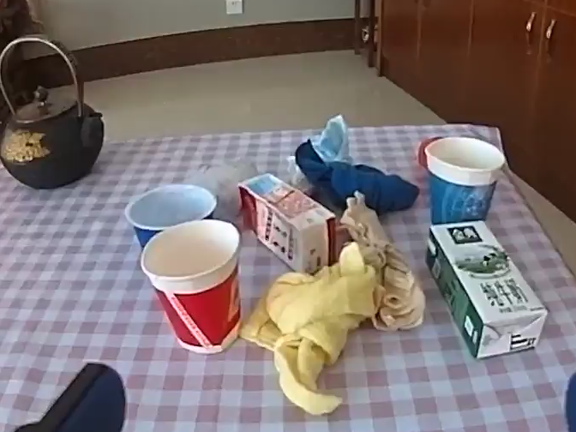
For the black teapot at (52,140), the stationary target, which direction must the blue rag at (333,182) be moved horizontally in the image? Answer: left
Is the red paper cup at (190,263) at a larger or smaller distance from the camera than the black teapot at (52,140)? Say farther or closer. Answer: closer
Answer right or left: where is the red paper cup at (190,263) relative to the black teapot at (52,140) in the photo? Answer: right
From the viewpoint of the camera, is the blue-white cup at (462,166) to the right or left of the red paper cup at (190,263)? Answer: right
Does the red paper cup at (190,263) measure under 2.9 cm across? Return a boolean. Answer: False
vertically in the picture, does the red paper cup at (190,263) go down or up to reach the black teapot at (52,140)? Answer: up
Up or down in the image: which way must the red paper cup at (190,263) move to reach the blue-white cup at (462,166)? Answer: up
